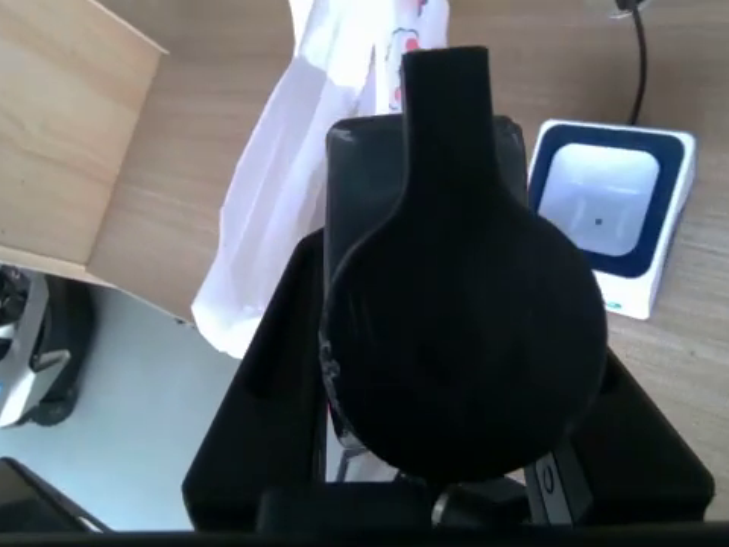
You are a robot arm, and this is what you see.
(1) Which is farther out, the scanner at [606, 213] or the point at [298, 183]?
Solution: the point at [298, 183]
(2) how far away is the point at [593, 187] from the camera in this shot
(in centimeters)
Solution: 31.7 cm
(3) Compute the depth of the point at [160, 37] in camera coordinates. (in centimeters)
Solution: 67.1 cm
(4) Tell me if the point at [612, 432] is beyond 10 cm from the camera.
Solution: nope
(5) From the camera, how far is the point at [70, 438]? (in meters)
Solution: 1.769 m
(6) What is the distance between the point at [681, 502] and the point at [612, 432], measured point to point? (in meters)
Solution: 0.012 m
